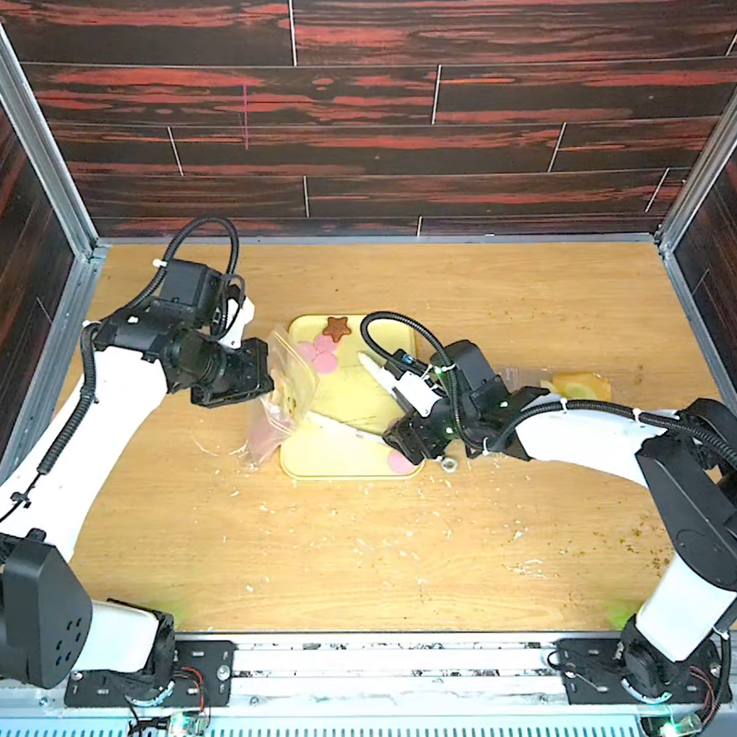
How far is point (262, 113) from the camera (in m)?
0.994
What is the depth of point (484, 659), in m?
0.779
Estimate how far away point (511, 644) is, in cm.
78.2
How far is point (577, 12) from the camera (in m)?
0.881
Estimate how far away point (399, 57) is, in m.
0.929
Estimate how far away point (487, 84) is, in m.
0.962
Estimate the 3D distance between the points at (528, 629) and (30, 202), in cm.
103.2
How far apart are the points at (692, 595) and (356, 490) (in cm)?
45.8
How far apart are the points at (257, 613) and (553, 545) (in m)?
0.418
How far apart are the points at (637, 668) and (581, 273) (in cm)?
68.7
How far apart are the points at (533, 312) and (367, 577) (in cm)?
54.6
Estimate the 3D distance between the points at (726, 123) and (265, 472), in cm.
94.0
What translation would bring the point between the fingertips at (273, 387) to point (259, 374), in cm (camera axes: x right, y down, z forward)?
-0.3, -3.1, -10.5
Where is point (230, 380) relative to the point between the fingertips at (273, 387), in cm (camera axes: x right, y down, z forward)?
-3.7, -2.3, -10.8
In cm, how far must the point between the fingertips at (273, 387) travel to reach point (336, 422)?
16.5
